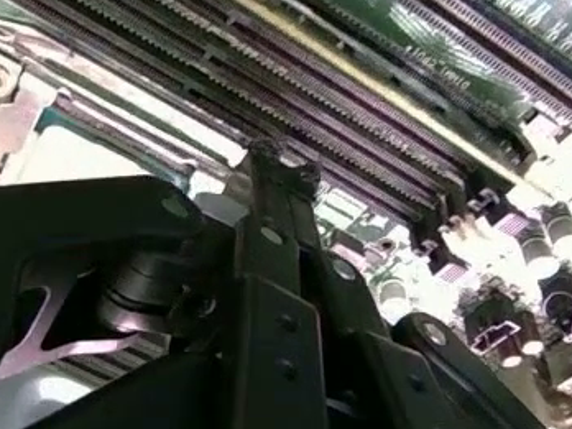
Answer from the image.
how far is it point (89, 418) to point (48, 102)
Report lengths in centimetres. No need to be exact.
The actual distance between point (89, 418) and point (48, 102) is close to 11 cm.
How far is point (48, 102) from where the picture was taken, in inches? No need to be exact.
The z-distance from the camera to point (48, 102) is 6 in.
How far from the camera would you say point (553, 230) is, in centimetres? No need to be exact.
The camera is separated from point (553, 230) by 18 cm.
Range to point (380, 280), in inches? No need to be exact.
From the lens, point (380, 280) is about 8 in away.
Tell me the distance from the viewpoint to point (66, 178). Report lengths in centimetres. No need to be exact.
Point (66, 178) sits 17 cm from the camera.
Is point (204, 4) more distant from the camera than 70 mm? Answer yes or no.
Yes
